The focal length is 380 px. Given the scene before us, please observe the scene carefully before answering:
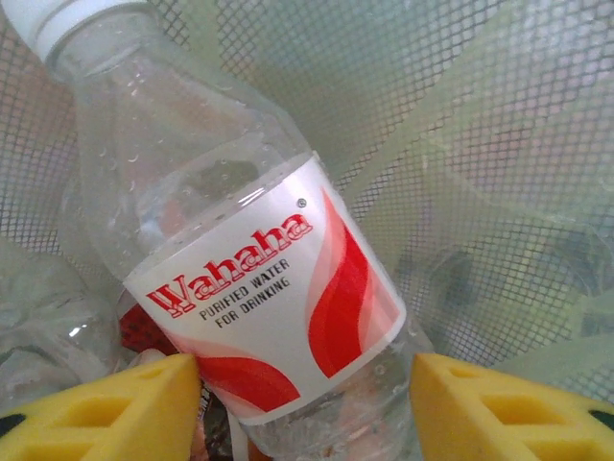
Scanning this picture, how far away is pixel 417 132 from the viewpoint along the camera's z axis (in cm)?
16.1

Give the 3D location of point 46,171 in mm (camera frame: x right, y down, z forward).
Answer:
(-106, -25, 155)

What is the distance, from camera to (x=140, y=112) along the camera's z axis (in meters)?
0.083

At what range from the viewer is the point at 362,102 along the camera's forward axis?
6.45 inches

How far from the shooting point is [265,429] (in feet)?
0.297

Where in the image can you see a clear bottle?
[269, 298]

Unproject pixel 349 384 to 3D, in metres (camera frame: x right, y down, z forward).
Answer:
(0.012, 0.037, 0.090)

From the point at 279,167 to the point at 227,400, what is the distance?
5.6cm

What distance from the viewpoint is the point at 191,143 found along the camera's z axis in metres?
0.084

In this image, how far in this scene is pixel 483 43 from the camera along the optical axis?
0.416 ft

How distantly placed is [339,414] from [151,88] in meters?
0.088

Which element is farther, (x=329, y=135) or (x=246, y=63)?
(x=329, y=135)

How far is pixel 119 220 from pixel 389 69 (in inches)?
4.62

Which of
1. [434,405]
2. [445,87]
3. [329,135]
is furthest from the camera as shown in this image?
[329,135]

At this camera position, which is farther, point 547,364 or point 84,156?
point 547,364

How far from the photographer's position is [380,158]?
0.589ft

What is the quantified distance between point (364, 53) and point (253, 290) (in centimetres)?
11.1

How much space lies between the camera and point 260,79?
0.529 ft
